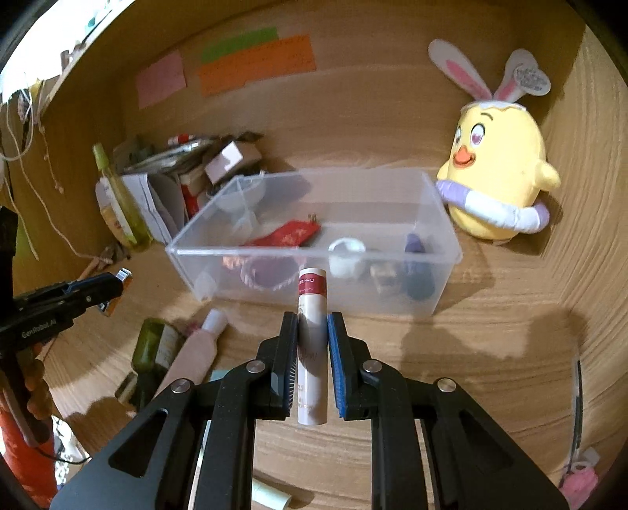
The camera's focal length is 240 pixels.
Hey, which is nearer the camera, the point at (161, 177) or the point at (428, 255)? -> point at (428, 255)
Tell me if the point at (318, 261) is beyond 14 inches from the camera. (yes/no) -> no
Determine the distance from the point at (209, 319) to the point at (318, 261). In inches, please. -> 4.8
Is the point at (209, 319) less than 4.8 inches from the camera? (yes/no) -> no
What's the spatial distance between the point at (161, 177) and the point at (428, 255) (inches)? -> 14.4
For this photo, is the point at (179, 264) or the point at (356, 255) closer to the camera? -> point at (356, 255)
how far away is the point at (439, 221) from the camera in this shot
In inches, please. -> 7.7
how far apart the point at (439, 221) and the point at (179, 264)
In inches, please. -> 10.0
